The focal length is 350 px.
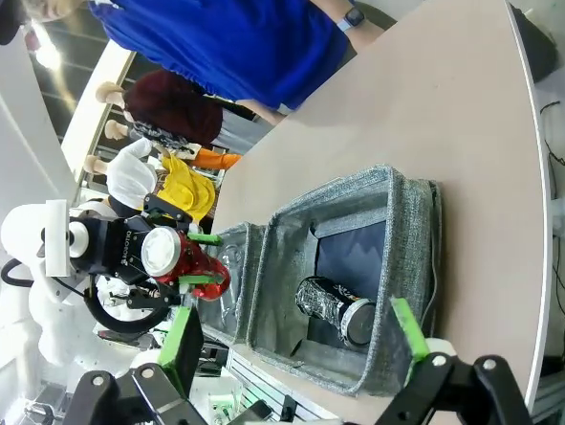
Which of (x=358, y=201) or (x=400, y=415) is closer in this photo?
(x=400, y=415)

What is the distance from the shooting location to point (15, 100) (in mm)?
2306

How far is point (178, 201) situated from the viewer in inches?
102.75

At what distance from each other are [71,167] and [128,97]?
3977 millimetres

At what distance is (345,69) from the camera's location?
63.1 cm

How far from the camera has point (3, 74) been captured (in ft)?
6.339

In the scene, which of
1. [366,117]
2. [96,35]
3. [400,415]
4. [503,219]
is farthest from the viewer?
[96,35]

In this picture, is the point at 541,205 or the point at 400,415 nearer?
the point at 400,415

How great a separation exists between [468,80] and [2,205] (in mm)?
3671

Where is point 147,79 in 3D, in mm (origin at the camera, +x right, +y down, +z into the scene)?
(-876, -865, 2026)

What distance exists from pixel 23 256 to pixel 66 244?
178mm

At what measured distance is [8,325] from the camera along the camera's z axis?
2.923 metres

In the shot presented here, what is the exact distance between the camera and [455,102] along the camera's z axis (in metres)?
0.353

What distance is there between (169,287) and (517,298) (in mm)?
340

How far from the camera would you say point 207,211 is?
107.91 inches

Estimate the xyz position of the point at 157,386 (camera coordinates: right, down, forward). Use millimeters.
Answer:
(-39, 54, 94)

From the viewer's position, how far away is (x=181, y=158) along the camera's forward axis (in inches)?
109.95

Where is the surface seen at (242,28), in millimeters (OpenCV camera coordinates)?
(-82, -378, 640)

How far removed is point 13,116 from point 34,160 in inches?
36.12

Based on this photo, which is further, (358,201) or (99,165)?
(99,165)

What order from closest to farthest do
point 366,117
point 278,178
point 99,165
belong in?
point 366,117
point 278,178
point 99,165

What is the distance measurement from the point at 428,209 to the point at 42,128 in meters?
4.095

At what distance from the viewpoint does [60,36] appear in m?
4.301
